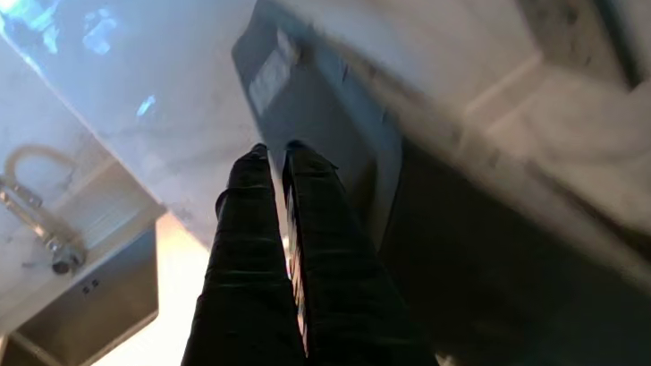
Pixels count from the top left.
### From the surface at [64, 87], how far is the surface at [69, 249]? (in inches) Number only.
24.7

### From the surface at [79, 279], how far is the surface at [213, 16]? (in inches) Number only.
30.6

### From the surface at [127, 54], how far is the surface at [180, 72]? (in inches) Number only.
2.9

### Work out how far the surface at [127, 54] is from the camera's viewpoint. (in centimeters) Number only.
72.4

